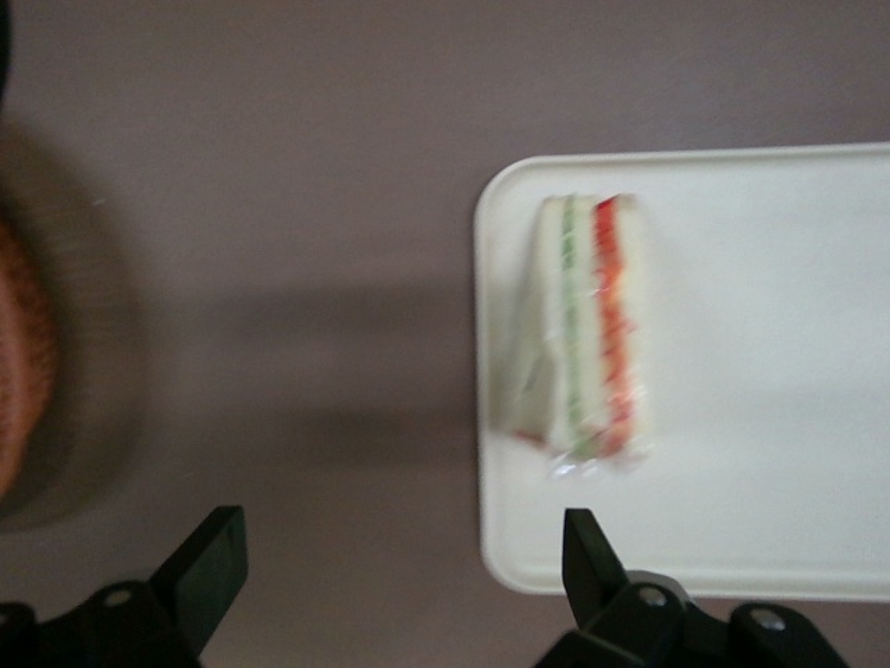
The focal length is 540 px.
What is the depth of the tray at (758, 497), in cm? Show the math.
Actual span ~ 26.3 cm
Edge pixels: (682, 153), (682, 582)
Span in the image = 582 - 153 = 429 px
Depth = focal length * actual span / span in the image = 540 * 26.3 / 429 = 33.1 cm
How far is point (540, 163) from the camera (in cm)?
29.5
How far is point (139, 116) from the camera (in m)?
0.307
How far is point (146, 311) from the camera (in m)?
0.333
